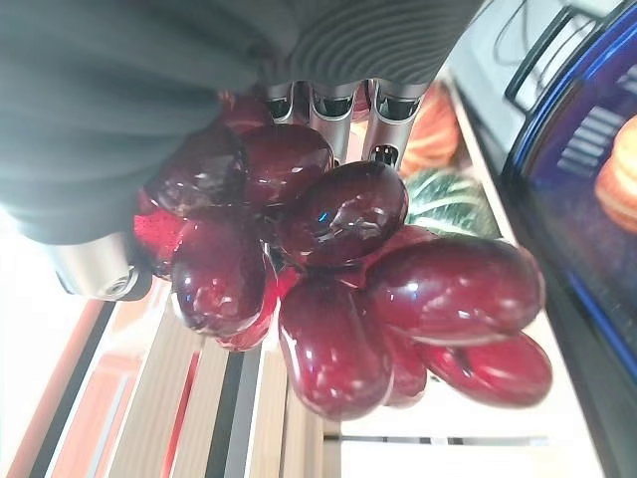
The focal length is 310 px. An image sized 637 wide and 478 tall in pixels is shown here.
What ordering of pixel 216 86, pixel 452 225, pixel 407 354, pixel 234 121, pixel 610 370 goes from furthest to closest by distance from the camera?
pixel 452 225, pixel 610 370, pixel 234 121, pixel 407 354, pixel 216 86

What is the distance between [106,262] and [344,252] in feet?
0.195

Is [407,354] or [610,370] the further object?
[610,370]

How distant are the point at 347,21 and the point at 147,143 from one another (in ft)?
0.162

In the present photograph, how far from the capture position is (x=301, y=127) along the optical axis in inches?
3.75

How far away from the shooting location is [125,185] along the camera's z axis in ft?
0.213

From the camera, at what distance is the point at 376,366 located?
0.236 feet

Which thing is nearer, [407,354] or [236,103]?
[407,354]

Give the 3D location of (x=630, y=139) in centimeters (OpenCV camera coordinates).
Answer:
(39.9, -14.1, 37.9)

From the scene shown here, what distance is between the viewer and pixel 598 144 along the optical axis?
0.461m

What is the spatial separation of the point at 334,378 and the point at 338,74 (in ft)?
0.254

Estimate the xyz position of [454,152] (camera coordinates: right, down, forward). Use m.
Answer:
(0.256, -0.173, 0.536)

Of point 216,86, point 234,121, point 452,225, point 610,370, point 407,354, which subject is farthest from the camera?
point 452,225

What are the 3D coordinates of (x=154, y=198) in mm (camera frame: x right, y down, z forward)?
(-37, -14, 78)

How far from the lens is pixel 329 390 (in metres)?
0.071

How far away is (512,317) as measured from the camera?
0.064 metres

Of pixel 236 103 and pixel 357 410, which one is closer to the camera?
pixel 357 410

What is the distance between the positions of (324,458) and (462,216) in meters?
0.431

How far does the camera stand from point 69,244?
0.070 metres

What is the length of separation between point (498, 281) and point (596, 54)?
54.5 centimetres

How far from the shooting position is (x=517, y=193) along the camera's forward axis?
477 millimetres

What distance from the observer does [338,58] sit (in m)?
0.079
